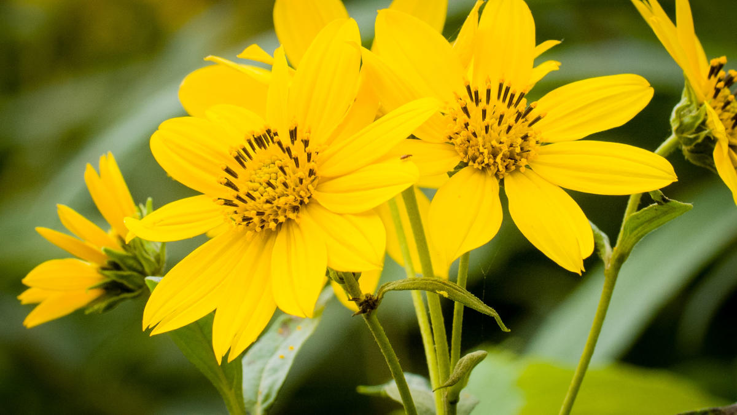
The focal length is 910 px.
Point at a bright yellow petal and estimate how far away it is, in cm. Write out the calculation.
Position in the image: (602, 167)
Opposite edges: (530, 162), (674, 174)
Apparent size = √((674 - 530)² + (174 - 162)²) = 144 px
Real size ≈ 2.5 cm
Distance from the camera = focal length · real size / apparent size = 910 · 2.5 / 144 = 15.8 cm
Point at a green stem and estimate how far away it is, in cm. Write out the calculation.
Position in the image: (417, 308)
Opposite edges: (393, 198), (441, 411)
Apparent size = √((441 - 393)² + (411 - 198)²) = 218 px
Real size ≈ 4.3 cm
Distance from the camera = focal length · real size / apparent size = 910 · 4.3 / 218 = 17.9 cm
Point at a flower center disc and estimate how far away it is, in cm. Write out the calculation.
Position in the image: (268, 179)
Opposite edges: (234, 224), (305, 133)
Apparent size = √((305 - 234)² + (224 - 133)²) = 115 px
Real size ≈ 2.2 cm
Distance from the camera = focal length · real size / apparent size = 910 · 2.2 / 115 = 17.4 cm
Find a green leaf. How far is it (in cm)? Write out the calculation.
Position in the image: (443, 292)
Opposite edges: (383, 284), (508, 329)
Apparent size = √((508 - 383)² + (329 - 284)²) = 133 px
Real size ≈ 2.2 cm
Distance from the camera = focal length · real size / apparent size = 910 · 2.2 / 133 = 15.1 cm
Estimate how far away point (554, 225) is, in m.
0.155
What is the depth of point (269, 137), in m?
0.171
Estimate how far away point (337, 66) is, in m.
0.160
